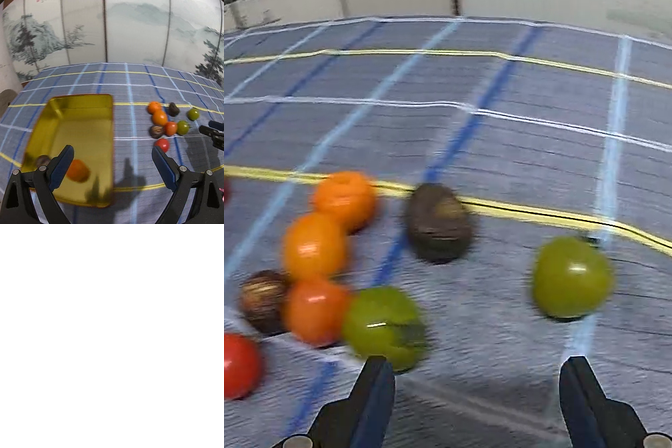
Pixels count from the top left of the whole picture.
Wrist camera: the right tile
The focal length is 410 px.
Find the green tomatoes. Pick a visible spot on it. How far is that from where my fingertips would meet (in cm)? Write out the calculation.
Where the fingertips would meet: pixel (477, 372), depth ≈ 12.9 cm
Green tomatoes: pixel (385, 328), depth ≈ 15.3 cm
Ahead = object depth - fingertip depth = 15.3 - 12.9 = 2.4 cm
Right of the fingertips ≈ -3.5 cm
Down from the fingertips ≈ -1.0 cm
Straight-line distance = sqrt(ahead^2 + right^2 + down^2) = sqrt(2.4^2 + (-3.5)^2 + (-1.0)^2) = 4.4 cm
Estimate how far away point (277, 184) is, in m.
0.264
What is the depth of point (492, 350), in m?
0.178
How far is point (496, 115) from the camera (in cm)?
29.5
